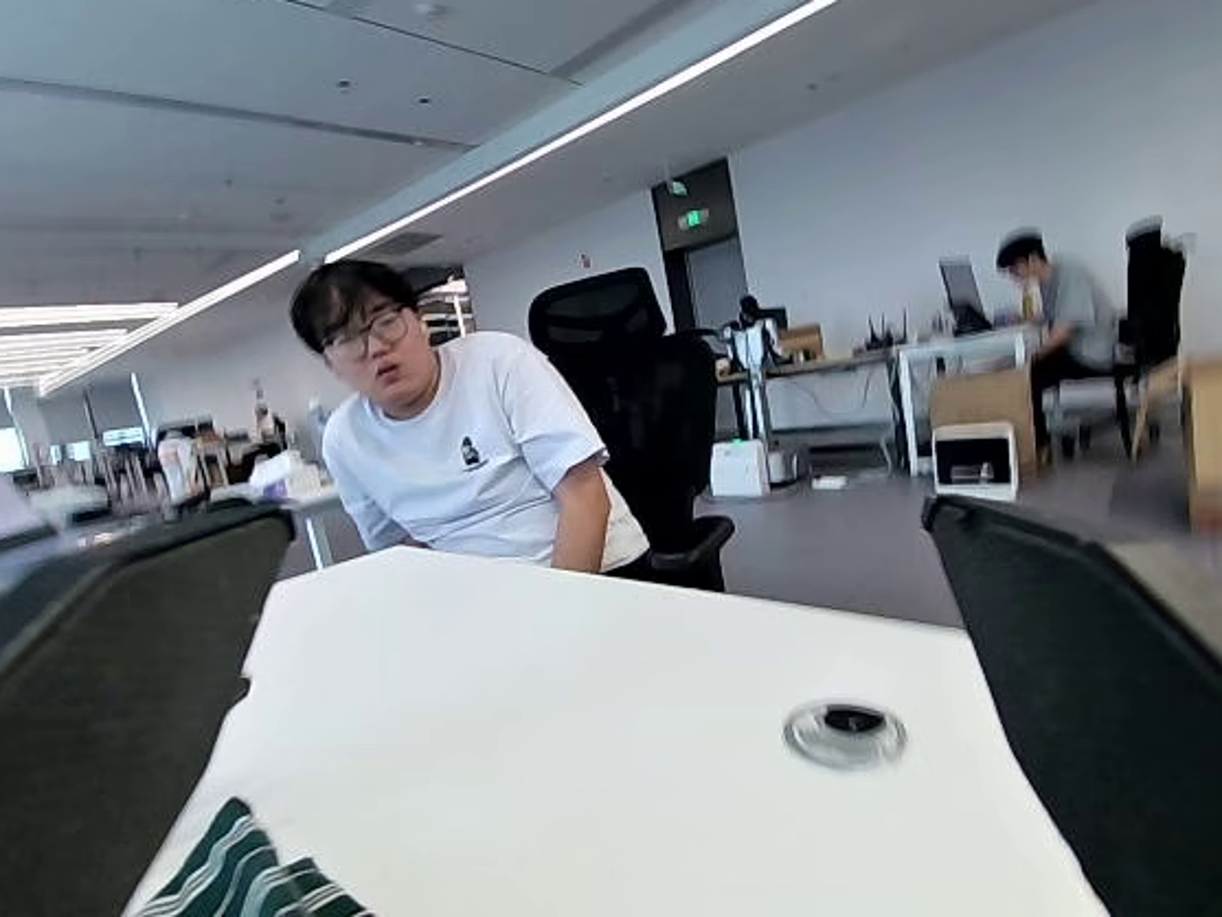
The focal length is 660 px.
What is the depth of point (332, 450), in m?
1.128
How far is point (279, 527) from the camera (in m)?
0.091
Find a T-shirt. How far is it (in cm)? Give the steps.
Location: (459, 477)
Opposite edges: (360, 530), (579, 405)
Apparent size = √((579 - 360)² + (530 - 405)²) = 252 px
Real size ≈ 44.0 cm
Distance = focal length × real size / apparent size = 660 × 44.0 / 252 = 115.2 cm
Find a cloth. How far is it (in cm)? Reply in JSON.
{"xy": [231, 874], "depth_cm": 29.2}
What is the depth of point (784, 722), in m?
0.353
